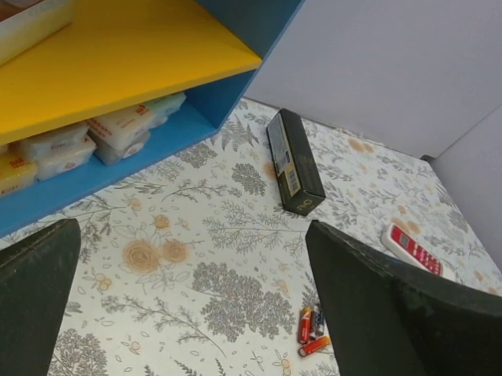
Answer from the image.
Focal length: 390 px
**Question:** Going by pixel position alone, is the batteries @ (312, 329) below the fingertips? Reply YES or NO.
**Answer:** YES.

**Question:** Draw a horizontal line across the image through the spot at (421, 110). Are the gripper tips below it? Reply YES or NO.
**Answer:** YES.

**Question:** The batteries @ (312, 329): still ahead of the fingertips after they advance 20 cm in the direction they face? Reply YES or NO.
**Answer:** NO.

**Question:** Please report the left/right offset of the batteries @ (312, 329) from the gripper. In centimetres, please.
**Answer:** 13.0 cm to the right.

